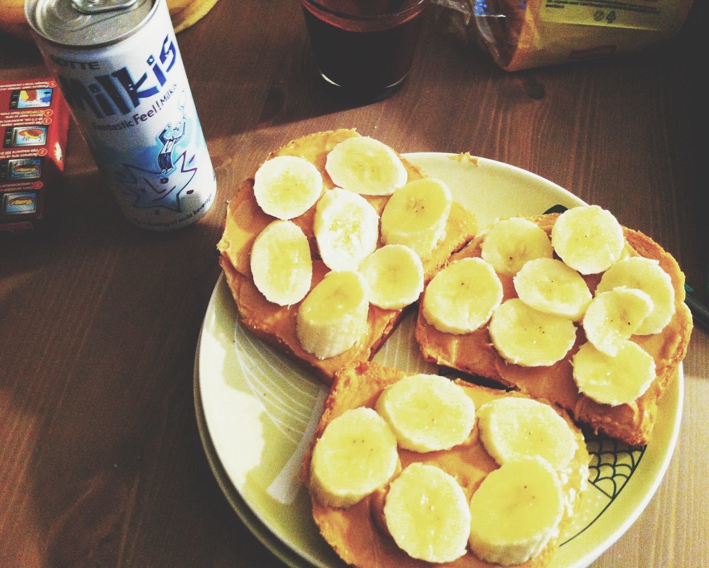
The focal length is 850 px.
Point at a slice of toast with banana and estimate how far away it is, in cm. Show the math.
Position in the image: (569, 319)
Edges: (431, 283), (686, 349)
Size in the image = √((686 - 431)² + (349 - 283)²) = 263 px
Real size ≈ 11.3 cm
Depth = focal length × real size / size in the image = 850 × 11.3 / 263 = 36.5 cm
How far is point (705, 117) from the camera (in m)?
0.462
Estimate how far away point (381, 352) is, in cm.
38.8
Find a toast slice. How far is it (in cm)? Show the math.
Position in the image: (457, 463)
Edges: (302, 471), (585, 481)
Size in the image = √((585 - 302)² + (481 - 471)²) = 283 px
Real size ≈ 11.2 cm
Depth = focal length × real size / size in the image = 850 × 11.2 / 283 = 33.6 cm
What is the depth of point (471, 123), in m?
0.464
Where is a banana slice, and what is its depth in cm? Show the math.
Position in the image: (515, 511)
Edges: (487, 561), (545, 460)
Size in the image = √((545 - 487)² + (561 - 460)²) = 116 px
Real size ≈ 4.4 cm
Depth = focal length × real size / size in the image = 850 × 4.4 / 116 = 32.2 cm
